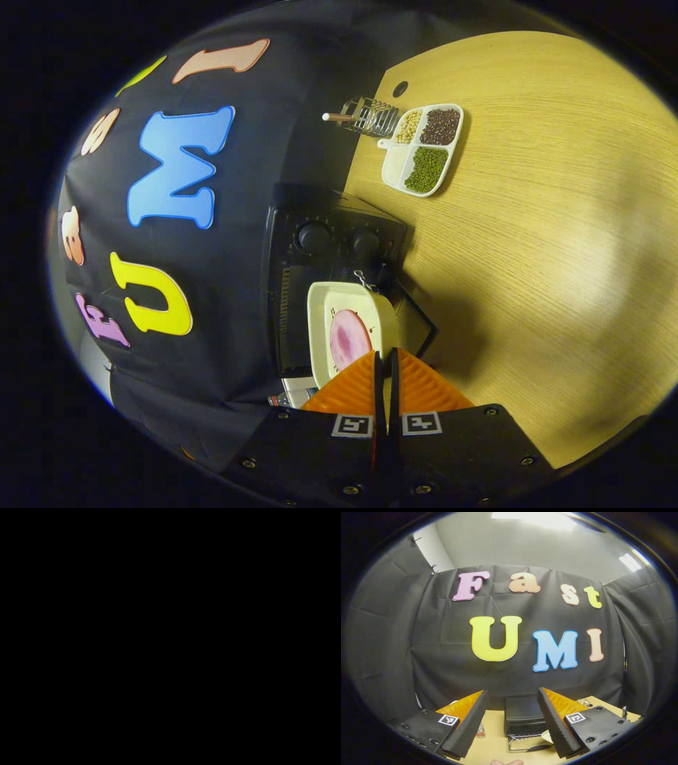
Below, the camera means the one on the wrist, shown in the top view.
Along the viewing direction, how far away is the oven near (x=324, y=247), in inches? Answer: about 10.1 in
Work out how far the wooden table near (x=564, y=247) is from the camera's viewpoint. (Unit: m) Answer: about 0.109 m
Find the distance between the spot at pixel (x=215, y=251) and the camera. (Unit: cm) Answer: about 54.4 cm
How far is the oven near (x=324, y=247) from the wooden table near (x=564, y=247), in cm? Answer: about 24.0 cm
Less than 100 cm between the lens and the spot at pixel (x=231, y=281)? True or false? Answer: true
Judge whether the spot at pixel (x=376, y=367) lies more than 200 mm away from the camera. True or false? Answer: false
